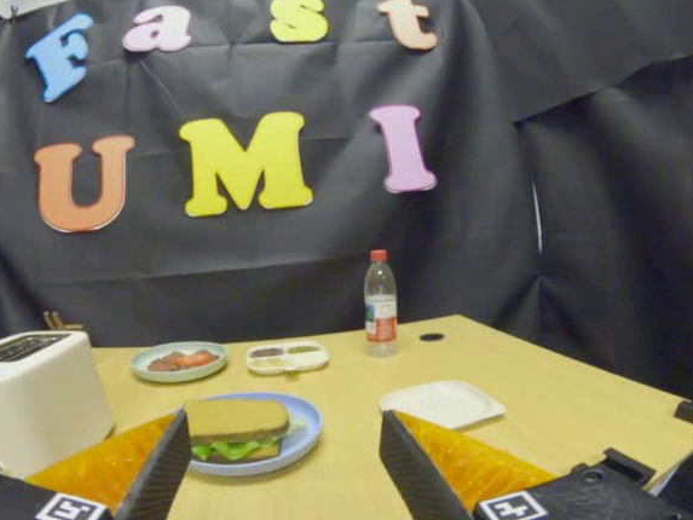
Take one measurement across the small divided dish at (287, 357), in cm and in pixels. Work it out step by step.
Actual size ≈ 16.4 cm
Edges: (245, 361), (328, 354)
Apparent size = √((328 − 245)² + (361 − 354)²) = 83 px
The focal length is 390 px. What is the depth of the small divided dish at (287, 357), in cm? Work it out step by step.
Depth = focal length × actual size ÷ apparent size = 390 × 16.4 ÷ 83 = 77.1 cm
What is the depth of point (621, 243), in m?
0.769
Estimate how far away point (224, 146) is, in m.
1.068
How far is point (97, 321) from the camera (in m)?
0.976
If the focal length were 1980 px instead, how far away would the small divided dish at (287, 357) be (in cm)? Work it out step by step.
Depth = focal length × actual size ÷ apparent size = 1980 × 16.4 ÷ 83 = 391.2 cm
